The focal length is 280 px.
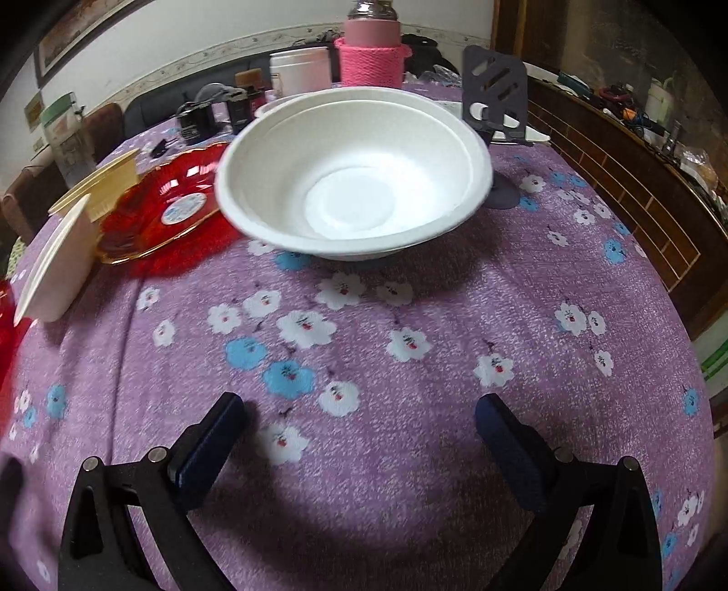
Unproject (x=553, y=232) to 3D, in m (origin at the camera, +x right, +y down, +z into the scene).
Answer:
(0.162, -0.068, 0.184)

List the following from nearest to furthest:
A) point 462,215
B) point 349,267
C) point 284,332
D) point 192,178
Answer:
1. point 462,215
2. point 284,332
3. point 349,267
4. point 192,178

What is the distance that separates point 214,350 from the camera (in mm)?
129

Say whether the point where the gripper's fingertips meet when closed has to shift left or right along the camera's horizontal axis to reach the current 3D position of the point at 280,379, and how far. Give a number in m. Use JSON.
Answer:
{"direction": "left", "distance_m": 0.037}

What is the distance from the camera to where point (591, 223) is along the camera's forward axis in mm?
175

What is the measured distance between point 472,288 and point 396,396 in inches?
3.04

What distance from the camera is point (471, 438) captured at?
106 mm

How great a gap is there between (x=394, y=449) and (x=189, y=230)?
167 mm

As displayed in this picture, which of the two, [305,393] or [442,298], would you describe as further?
[442,298]

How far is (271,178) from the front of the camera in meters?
0.16

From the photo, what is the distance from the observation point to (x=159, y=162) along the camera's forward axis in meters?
0.28

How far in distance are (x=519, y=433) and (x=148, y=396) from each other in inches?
6.68

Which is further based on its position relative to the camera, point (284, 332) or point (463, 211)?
point (284, 332)

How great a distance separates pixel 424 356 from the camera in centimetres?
12.8

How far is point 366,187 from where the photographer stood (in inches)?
7.24

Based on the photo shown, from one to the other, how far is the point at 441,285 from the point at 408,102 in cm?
13.5

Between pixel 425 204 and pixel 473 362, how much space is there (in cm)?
10.0

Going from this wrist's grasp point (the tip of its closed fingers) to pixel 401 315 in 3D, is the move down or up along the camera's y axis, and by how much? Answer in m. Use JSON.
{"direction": "up", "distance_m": 0.036}

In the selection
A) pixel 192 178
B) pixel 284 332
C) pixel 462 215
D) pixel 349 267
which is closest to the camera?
pixel 462 215

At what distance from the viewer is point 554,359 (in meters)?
0.12

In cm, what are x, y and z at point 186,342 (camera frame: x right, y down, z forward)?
(-9.4, 1.6, 13.1)

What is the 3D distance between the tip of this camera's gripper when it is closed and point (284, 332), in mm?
48

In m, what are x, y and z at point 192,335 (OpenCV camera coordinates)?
(-0.091, 0.012, 0.133)

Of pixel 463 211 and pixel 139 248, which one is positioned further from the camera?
pixel 139 248

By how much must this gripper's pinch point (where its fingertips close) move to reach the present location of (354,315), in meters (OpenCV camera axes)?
(-0.004, -0.036, 0.012)

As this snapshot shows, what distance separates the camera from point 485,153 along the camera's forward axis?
12.6 cm
